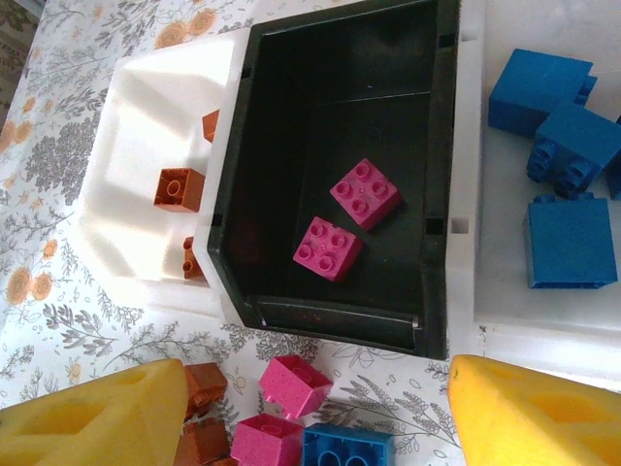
Which side of the blue brick at (570, 251), left or right from the camera's view, can a gripper come in from sideways with no risk of bumping the pink brick at (365, 193)? Right.
Sweeping upward from the bottom border of the picture, would the blue brick at (570, 251) be reached before the blue lego at (536, 82)? Yes.
With image x growing to the right, if the target is the blue brick at (570, 251) and the gripper is at the pink brick at (365, 193), is the error (target x minus gripper x) positive or negative? Positive.
If this photo were flipped horizontally, which side would the blue lego at (536, 82) be on, left or right? Left.
